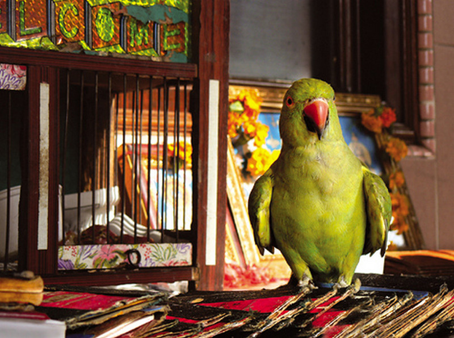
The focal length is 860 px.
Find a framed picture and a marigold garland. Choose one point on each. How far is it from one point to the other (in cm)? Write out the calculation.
Framed picture: at (273, 141), depth ≈ 96.7 cm
Marigold garland: at (396, 155), depth ≈ 105.1 cm
Gap in the image plane ≈ 15.5 cm
Depth gap = 105.1 − 96.7 = 8.4 cm
Straight-line distance = √(gap in the image plane² + depth gap²) = √(15.5² + 8.4²) = 17.6 cm
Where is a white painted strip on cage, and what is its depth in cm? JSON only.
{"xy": [211, 171], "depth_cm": 74.3}
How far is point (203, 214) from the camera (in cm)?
73.9
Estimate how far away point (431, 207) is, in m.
1.124
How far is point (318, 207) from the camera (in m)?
0.581
